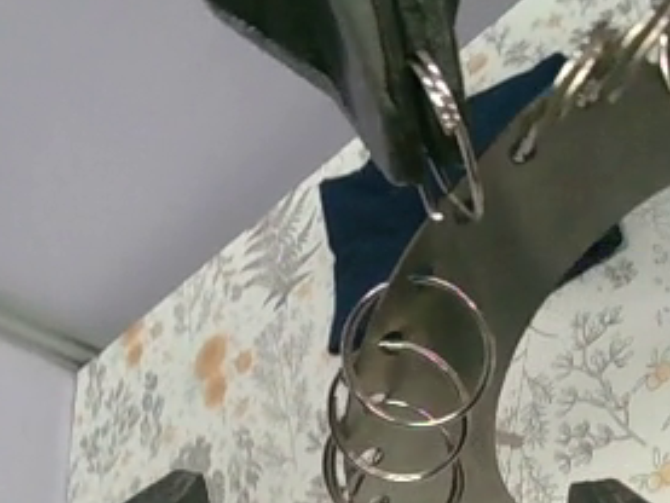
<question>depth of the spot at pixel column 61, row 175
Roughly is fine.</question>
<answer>about 35 inches</answer>
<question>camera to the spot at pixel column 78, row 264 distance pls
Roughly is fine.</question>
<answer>about 38 inches</answer>
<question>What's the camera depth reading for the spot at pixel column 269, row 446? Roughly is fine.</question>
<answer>about 28 inches</answer>
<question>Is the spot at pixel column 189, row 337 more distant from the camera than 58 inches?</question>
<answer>no</answer>
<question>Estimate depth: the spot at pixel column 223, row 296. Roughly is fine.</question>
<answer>about 34 inches</answer>
